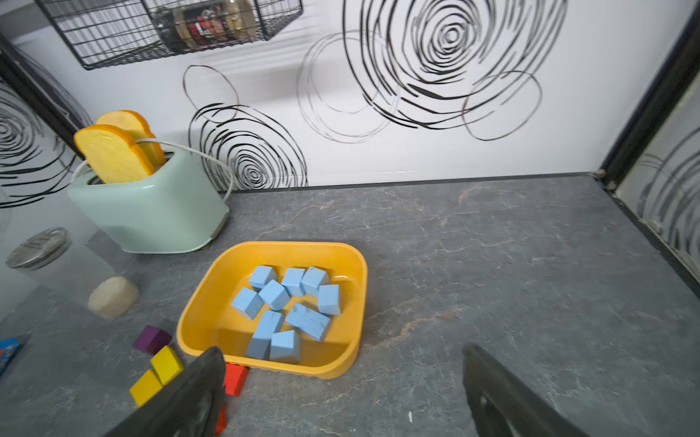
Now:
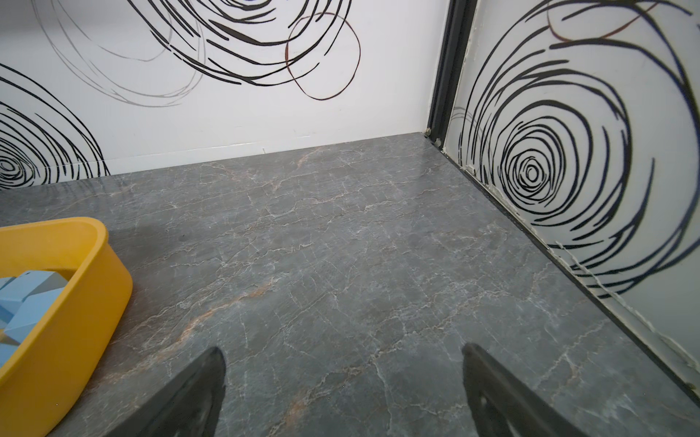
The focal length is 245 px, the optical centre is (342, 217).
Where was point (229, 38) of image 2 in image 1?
[418, 95]
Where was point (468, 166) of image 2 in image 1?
[651, 221]
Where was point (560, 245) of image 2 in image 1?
out of view
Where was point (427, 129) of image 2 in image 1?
[599, 170]
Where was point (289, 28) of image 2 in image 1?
[473, 85]
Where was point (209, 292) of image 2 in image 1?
[411, 306]
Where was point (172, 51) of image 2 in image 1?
[372, 106]
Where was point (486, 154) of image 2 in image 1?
[685, 218]
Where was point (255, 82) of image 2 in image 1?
[429, 126]
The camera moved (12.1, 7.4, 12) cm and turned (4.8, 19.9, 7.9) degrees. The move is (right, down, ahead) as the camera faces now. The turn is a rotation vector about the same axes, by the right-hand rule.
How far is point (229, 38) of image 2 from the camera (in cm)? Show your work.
Match in image 1: (418, 95)
Lens distortion: small, but non-square pixels can throw off triangulation
Depth by eye ≈ 37.0 cm
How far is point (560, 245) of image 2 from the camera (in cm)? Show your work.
Match in image 1: out of view, so can't triangulate
Depth by eye ≈ 29.5 cm
